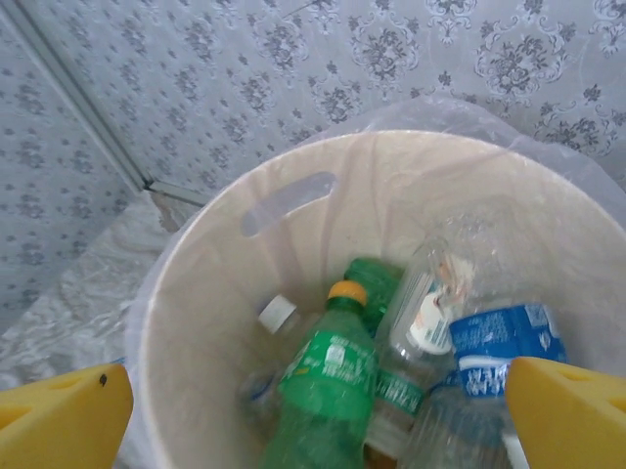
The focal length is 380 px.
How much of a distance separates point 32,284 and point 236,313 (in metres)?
0.573

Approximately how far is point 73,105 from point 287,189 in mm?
561

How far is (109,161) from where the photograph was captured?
0.745 m

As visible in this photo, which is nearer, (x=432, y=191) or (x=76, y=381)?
(x=76, y=381)

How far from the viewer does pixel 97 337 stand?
1.862 ft

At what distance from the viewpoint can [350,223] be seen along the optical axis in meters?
0.346

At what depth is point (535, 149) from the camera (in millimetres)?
232

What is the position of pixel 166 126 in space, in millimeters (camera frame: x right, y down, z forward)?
(-243, -179, 627)

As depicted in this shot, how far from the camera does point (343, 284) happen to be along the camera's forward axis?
306 mm

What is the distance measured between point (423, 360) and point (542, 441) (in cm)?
19.6

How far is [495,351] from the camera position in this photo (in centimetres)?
21.4

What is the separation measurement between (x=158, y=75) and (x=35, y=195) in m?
0.320

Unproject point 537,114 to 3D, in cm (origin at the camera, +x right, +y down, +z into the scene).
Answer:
(19.6, -10.6, 33.3)

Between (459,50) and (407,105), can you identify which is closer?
(407,105)

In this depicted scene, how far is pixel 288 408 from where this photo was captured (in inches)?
9.09

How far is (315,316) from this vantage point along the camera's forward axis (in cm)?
33.5

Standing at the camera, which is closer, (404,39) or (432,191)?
(432,191)
